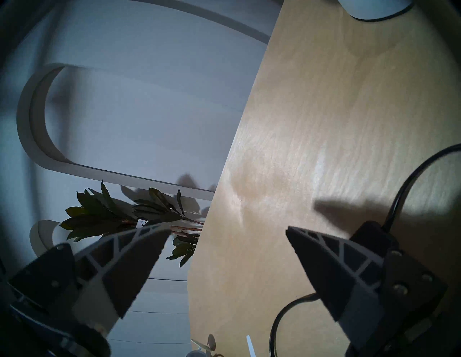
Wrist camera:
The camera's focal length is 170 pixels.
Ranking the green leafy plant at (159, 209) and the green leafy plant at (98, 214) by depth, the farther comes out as the green leafy plant at (159, 209).
